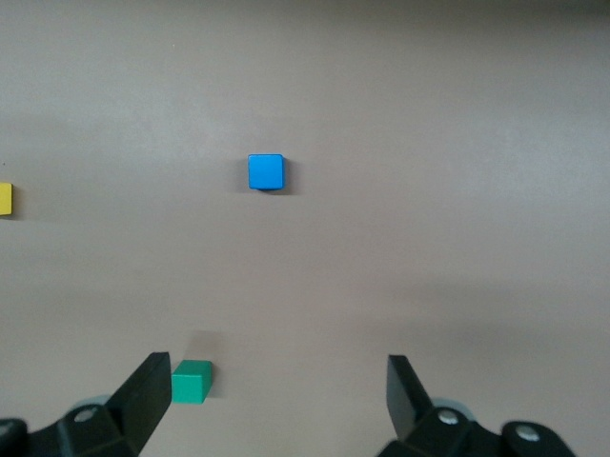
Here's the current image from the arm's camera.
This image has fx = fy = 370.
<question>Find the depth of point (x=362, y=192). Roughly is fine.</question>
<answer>I'd estimate 58 cm.</answer>
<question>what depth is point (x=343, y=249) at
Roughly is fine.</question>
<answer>59 cm from the camera.</answer>
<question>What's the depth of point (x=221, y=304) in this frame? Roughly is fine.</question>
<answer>I'd estimate 60 cm.</answer>
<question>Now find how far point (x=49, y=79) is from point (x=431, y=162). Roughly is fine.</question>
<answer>I get 61 cm.</answer>
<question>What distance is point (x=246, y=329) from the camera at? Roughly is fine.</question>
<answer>Depth: 61 cm.</answer>
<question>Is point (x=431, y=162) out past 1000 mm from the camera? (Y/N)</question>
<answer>N</answer>
